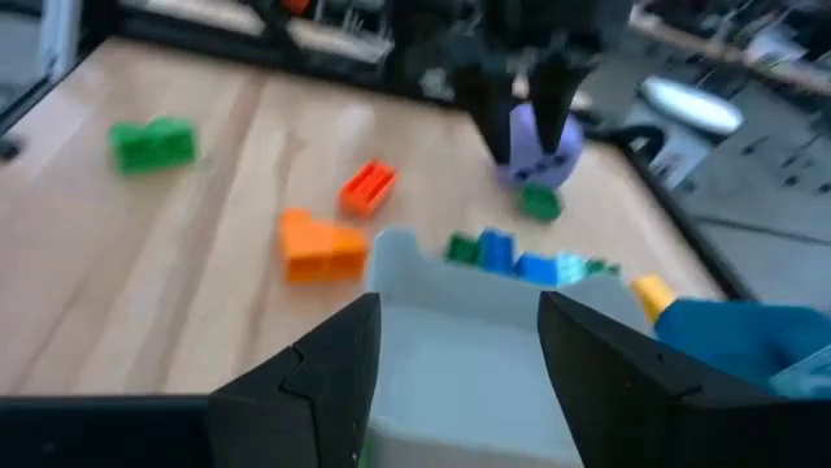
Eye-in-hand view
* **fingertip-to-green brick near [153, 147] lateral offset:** left: 9.4 in
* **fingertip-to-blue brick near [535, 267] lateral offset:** right: 3.7 in
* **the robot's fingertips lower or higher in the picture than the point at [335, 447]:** higher
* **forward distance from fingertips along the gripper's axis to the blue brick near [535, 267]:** 9.5 in
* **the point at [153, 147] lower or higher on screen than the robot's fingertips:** higher
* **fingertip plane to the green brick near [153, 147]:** 10.5 in
